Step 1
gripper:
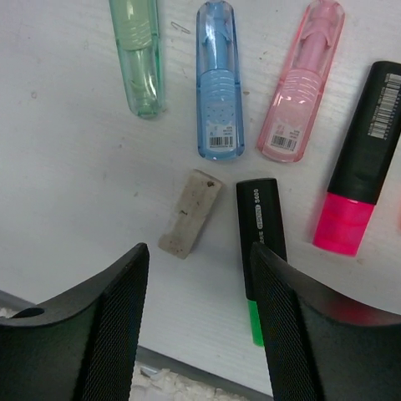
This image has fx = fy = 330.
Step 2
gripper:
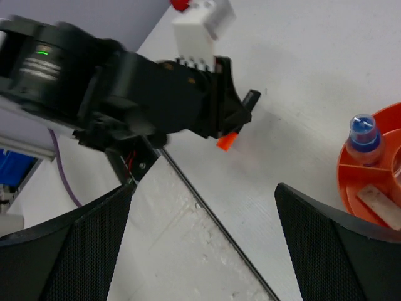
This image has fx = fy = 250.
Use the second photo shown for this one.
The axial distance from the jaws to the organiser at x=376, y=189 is 5.5 cm.
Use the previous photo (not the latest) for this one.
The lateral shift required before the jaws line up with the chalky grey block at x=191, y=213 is 0.6 cm to the left.
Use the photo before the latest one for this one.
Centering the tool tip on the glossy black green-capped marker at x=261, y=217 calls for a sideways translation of 3.5 cm to the right.
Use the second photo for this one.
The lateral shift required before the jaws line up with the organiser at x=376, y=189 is 18.2 cm to the right.
